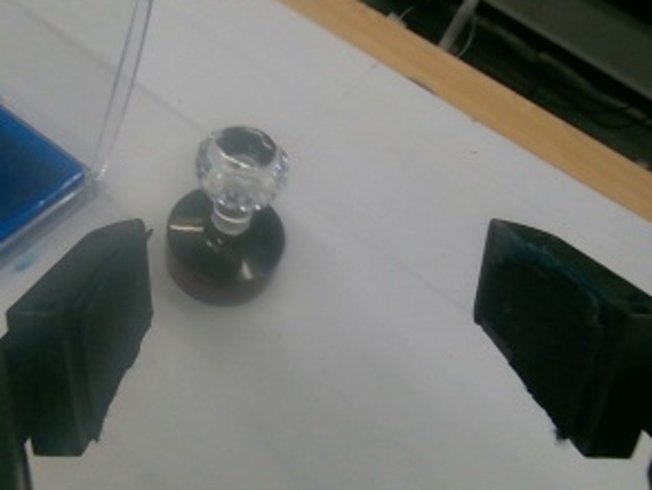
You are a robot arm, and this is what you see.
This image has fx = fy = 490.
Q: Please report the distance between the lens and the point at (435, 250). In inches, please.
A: 10.8 inches
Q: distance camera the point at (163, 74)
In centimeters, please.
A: 28.5 centimeters
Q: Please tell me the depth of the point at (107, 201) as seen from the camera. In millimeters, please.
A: 225 millimeters
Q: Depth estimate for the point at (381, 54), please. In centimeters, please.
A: 39.8 centimeters
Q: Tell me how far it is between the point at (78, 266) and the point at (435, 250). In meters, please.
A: 0.224 meters
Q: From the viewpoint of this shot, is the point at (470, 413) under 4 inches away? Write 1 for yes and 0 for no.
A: 0
